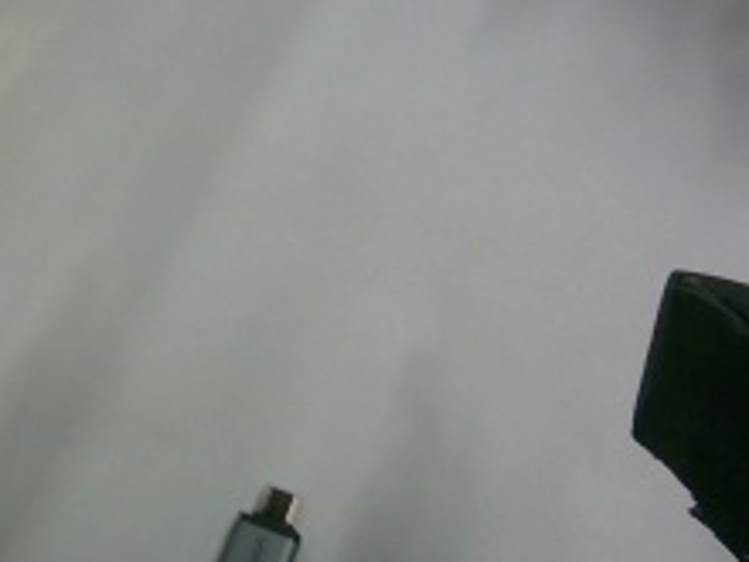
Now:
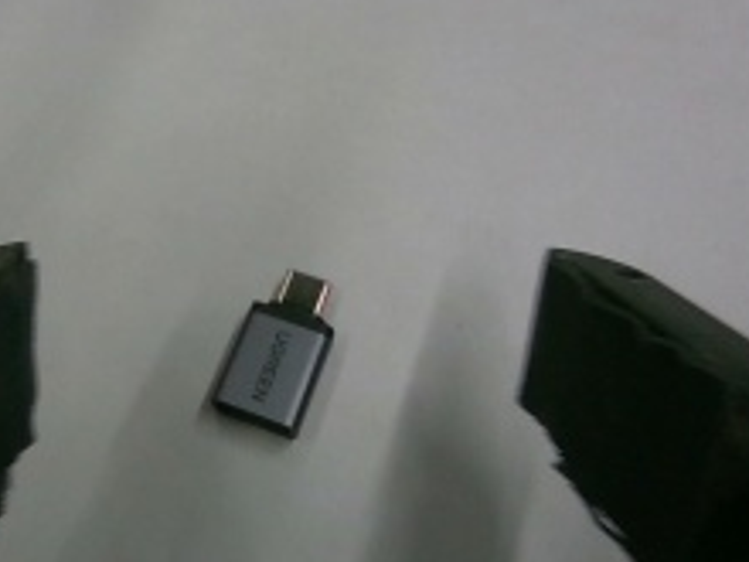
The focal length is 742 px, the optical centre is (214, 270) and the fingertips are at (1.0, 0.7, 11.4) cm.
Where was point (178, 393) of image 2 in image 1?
out of view
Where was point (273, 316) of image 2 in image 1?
[254, 524]
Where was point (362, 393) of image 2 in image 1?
out of view
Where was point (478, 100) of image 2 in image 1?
[415, 346]
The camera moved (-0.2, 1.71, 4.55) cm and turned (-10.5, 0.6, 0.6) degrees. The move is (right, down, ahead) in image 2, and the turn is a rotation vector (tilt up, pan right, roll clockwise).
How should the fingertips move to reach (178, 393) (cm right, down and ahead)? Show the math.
In image 1: out of view, so can't triangulate
Estimated depth ≈ 12.4 cm
Right of the camera = (x − centre x) × depth / focal length = (178 − 214) × 12.4 / 742 = -0.6 cm
Down from the camera = (y − centre y) × depth / focal length = (393 − 270) × 12.4 / 742 = 2.1 cm
Offset = (right, down, depth) − fingertips = (-0.6, 2.1, 12.4) − (1.0, 0.7, 11.4) = (-1.6, 1.4, 1.0) cm
Between the fingers? maybe
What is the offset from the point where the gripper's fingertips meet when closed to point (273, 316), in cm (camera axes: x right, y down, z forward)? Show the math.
In image 1: (254, 524)
Lens distortion: small
With the camera's turn undone = (254, 524) rotated by (10.5, -0.6, -0.6) degrees = (246, 379)
Shift in y = 379 − 316 = 63 px
Pixels from centre = 379 − 270 = 109 px
Depth = (focal length × move down − pixels from centre × move ahead) / shift = (742 × 1.71 − 109 × 4.55) / 63 = (1268.82 − 495.95) / 63 = 772.87 / 63 = 12.3 cm
Right of the camera = (x − centre x) × depth / focal length = (273 − 214) × 12.3 / 742 = 1.0 cm
Down from the camera = (y − centre y) × depth / focal length = (316 − 270) × 12.3 / 742 = 0.8 cm
Offset = (right, down, depth) − fingertips = (1.0, 0.8, 12.3) − (1.0, 0.7, 11.4) = (0.0, 0.1, 0.9) cm
Between the fingers? maybe
